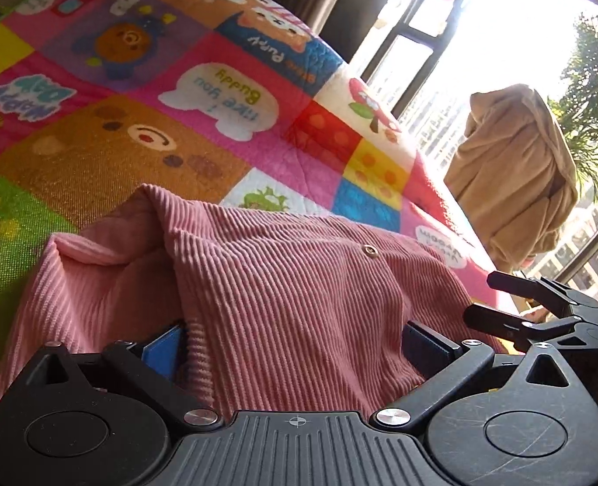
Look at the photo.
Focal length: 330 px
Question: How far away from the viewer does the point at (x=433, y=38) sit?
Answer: Somewhere near 231.0 cm.

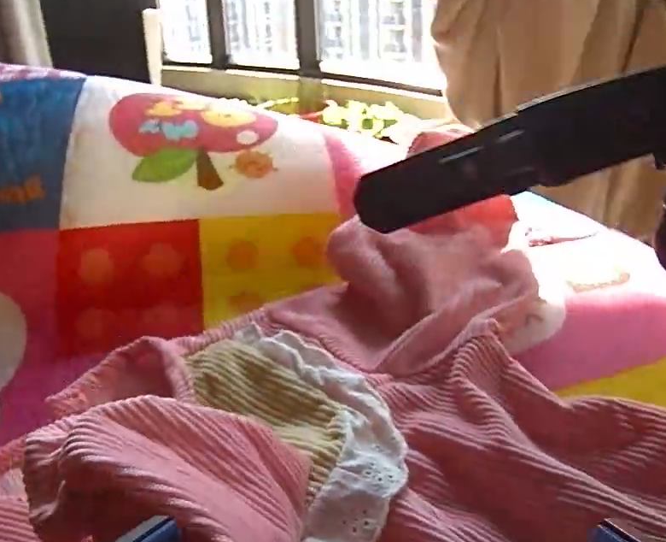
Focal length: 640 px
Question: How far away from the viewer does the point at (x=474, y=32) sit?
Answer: Somewhere near 89.4 cm.

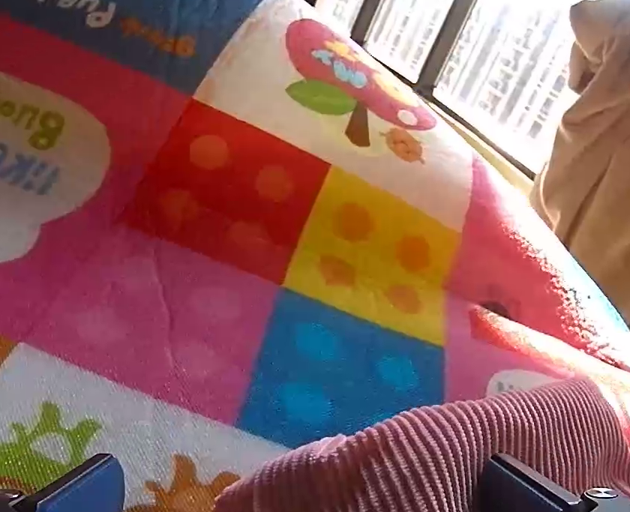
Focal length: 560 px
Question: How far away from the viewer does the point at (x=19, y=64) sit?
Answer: Somewhere near 30.6 cm.

